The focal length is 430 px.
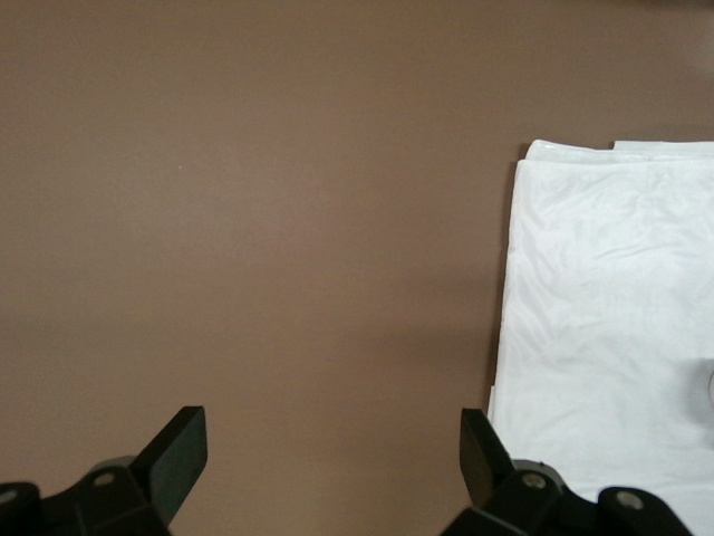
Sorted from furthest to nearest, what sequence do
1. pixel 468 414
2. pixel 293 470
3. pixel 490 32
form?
pixel 293 470 > pixel 490 32 > pixel 468 414

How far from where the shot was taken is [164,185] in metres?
0.57

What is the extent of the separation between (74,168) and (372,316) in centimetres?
44.2

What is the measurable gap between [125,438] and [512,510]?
0.64 m

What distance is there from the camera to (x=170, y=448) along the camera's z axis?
0.405ft

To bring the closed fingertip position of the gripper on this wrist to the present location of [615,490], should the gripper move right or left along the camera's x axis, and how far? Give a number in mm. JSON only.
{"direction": "right", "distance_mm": 70}

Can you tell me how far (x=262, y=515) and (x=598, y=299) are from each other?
0.55 meters

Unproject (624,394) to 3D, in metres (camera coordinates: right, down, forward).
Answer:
(0.361, 0.167, 0.587)

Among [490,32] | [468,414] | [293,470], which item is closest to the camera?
[468,414]

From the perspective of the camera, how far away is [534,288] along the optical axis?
1.898 ft

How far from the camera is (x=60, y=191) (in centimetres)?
57.0

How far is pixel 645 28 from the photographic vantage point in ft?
1.84

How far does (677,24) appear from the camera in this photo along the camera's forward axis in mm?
562

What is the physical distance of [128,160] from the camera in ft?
1.86

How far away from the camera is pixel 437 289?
1.920ft

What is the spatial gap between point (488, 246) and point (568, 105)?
213mm

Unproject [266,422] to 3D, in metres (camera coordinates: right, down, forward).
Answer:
(-0.131, 0.207, 0.597)

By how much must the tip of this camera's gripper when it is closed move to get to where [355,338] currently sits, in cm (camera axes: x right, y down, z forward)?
(0.3, 2.7, 42.5)

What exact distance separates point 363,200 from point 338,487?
0.40 meters

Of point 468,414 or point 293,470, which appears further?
point 293,470

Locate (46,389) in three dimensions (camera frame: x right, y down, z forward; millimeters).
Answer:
(-433, 160, 590)

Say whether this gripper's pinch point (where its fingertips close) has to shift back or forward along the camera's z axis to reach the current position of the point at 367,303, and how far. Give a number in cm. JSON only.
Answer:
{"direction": "forward", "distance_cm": 42.2}

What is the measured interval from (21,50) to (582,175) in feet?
2.46

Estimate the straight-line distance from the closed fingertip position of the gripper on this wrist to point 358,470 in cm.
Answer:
48.9

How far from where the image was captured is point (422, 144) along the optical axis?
57.1 cm

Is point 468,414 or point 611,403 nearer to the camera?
point 468,414

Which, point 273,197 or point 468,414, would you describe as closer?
point 468,414
